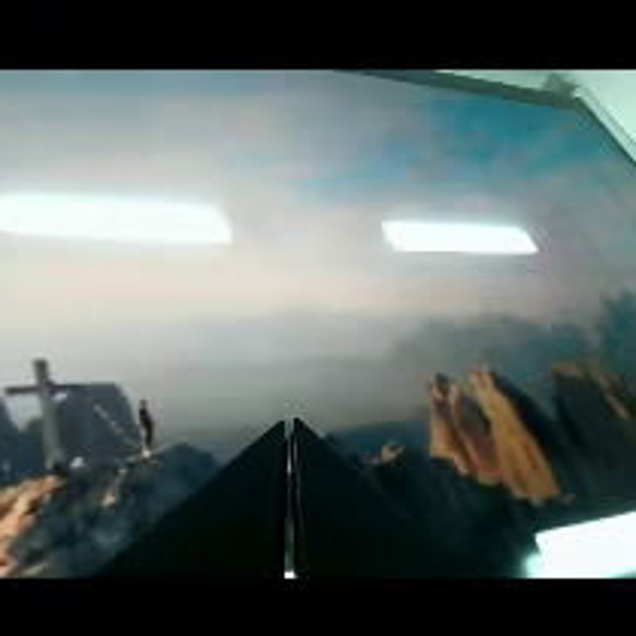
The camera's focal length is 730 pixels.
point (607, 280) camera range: 35in
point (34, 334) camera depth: 21in
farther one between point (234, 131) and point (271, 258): Point (234, 131)
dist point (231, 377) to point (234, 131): 13in
